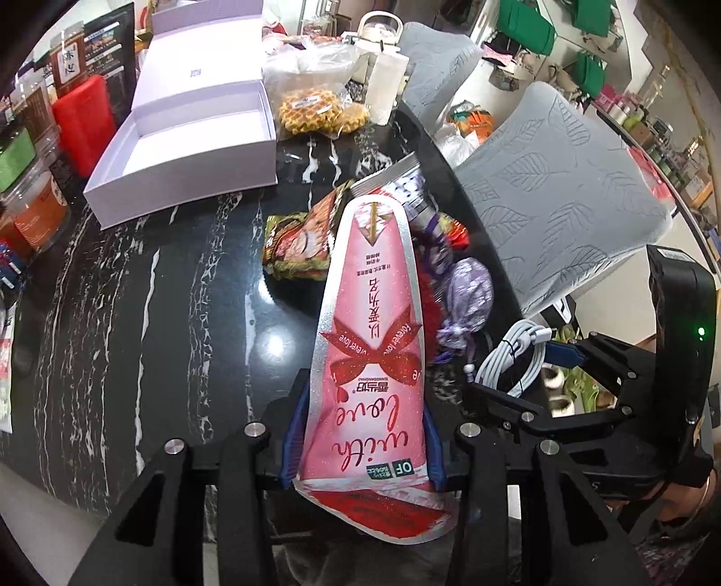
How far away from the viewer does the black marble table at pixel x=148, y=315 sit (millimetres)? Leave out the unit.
181
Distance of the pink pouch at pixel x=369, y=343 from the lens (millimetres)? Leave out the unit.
95
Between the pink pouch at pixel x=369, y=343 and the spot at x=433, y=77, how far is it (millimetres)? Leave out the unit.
735
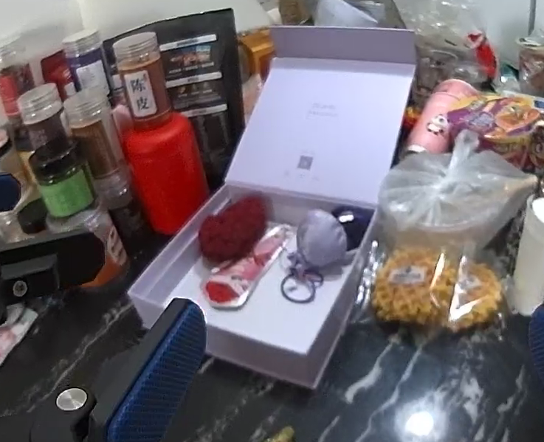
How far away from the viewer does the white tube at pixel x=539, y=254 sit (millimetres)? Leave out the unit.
382
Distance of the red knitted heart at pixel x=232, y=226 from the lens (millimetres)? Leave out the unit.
555
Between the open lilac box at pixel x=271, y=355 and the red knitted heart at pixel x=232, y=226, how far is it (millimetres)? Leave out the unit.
188
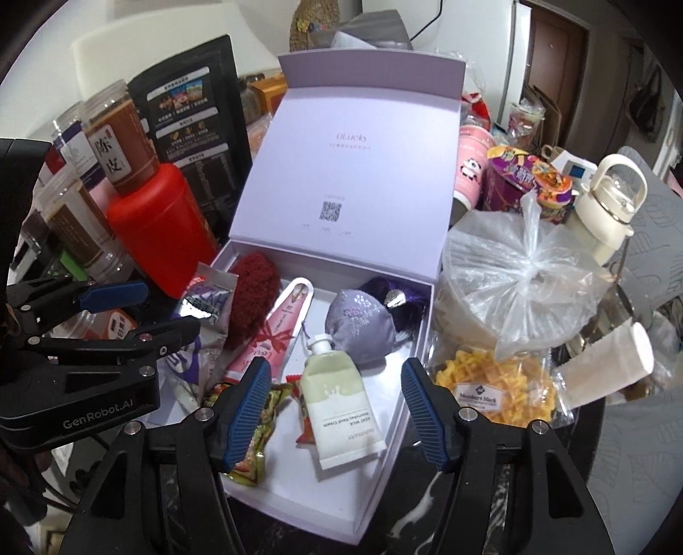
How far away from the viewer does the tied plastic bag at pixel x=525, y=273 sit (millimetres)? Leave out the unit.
168
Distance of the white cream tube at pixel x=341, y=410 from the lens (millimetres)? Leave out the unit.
179
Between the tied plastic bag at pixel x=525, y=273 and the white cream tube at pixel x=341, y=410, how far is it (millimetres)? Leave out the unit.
177
